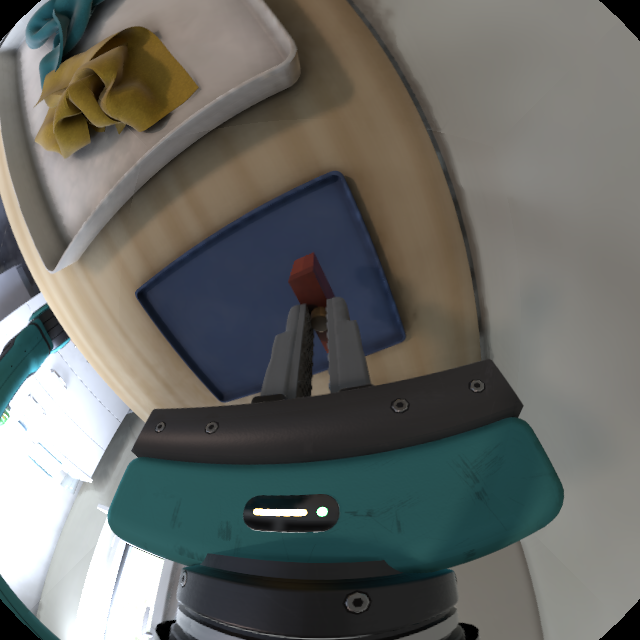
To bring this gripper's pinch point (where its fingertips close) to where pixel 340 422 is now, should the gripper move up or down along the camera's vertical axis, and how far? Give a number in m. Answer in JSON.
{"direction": "down", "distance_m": 0.027}

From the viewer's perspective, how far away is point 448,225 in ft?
0.720

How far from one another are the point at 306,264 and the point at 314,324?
4.0 centimetres

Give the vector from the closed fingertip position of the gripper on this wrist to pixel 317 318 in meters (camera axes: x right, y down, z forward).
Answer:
(-0.002, 0.002, -0.007)

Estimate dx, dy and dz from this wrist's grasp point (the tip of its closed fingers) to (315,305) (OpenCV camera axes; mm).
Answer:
(-3, -6, 0)

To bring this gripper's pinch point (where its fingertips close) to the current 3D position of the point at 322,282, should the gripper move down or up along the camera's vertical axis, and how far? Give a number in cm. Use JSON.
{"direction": "up", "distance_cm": 2.1}

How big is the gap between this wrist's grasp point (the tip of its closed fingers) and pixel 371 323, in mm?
131

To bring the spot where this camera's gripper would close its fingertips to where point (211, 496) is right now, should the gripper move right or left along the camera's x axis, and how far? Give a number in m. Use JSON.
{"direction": "left", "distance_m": 0.024}

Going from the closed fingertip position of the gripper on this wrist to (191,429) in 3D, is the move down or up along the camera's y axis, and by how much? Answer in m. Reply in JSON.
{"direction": "down", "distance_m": 0.034}

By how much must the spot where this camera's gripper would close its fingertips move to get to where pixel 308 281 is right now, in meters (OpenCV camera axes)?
(-0.007, -0.019, -0.007)

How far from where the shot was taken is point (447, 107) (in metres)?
0.141

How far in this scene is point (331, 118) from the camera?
17.4 cm

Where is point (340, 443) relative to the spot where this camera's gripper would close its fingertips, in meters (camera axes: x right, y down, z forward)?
(0.004, 0.030, -0.101)

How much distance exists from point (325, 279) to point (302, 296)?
3.7 cm

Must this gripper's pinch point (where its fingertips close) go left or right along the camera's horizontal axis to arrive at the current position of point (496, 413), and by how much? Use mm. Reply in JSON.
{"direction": "right", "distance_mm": 40}

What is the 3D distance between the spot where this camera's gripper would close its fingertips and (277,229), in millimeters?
113

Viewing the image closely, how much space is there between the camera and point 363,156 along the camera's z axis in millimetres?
191

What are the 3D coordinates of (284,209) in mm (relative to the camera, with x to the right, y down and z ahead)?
(-32, -99, 213)

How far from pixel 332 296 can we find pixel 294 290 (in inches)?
1.61

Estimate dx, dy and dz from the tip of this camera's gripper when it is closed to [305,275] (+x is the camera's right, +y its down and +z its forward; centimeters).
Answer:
(-0.8, -2.3, -0.9)
